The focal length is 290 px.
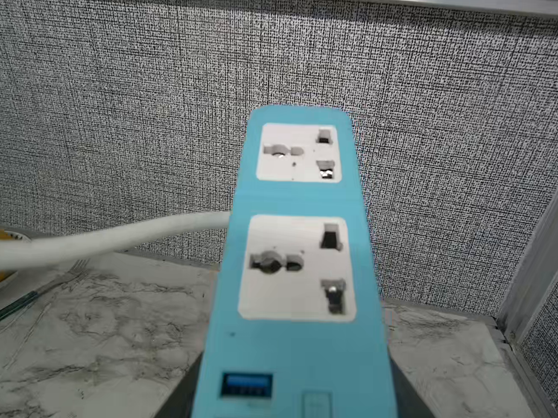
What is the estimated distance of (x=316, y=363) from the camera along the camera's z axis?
0.07 meters

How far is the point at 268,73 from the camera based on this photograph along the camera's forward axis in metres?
0.45

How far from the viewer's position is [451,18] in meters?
0.36

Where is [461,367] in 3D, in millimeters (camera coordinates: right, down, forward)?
(285, 229, 432)

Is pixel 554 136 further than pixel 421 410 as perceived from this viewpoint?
Yes

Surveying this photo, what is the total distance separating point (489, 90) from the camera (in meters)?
0.37

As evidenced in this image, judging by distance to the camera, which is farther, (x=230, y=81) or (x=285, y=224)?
(x=230, y=81)

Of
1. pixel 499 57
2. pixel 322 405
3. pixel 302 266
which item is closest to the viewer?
pixel 322 405

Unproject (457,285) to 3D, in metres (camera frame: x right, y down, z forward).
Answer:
(0.323, 0.128, 0.501)

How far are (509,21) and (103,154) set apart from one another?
694 mm

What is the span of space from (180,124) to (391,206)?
39.2 cm

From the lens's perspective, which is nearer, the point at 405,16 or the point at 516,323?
the point at 405,16

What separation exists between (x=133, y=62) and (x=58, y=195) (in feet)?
1.13

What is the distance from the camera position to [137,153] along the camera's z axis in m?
0.57

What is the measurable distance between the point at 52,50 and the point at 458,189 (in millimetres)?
729

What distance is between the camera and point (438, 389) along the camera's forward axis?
40.4 centimetres

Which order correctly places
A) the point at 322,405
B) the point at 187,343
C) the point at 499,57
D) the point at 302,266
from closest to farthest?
the point at 322,405 < the point at 302,266 < the point at 499,57 < the point at 187,343

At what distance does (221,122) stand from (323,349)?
473 millimetres

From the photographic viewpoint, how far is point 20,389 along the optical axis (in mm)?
387

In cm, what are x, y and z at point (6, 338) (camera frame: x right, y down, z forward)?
(-40.1, 17.9, 44.9)

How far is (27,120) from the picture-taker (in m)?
0.60

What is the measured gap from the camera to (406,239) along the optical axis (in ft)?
1.60

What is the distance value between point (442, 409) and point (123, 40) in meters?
0.72
